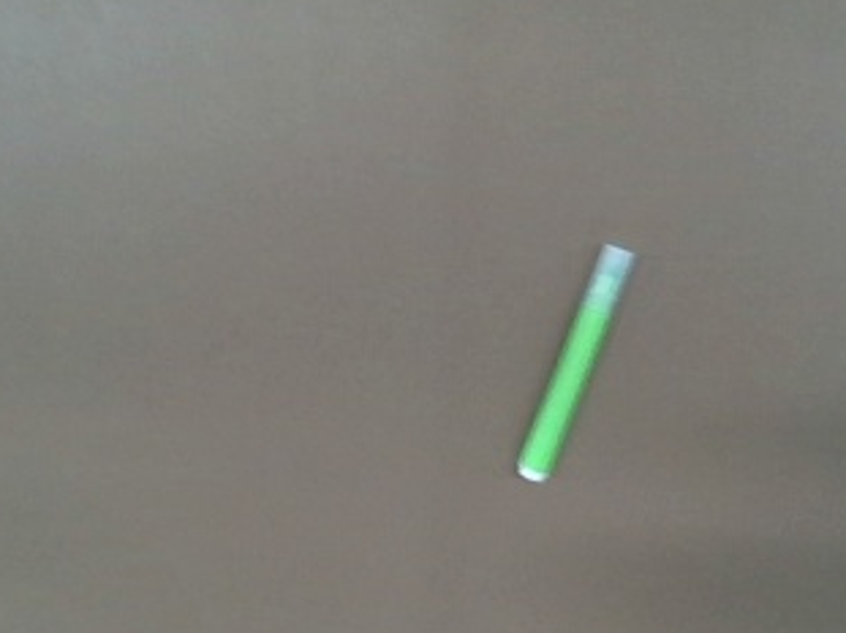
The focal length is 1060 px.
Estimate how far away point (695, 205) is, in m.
0.545
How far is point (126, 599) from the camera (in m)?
0.612
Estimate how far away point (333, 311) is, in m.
0.569
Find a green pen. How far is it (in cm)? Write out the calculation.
Pixel: (588, 327)
Opposite edges: (529, 480), (621, 247)
Span in the image = √((621 - 529)² + (480 - 247)²) = 251 px
True span ≈ 13.4 cm
Distance = focal length · true span / span in the image = 1060 · 13.4 / 251 = 56.6 cm
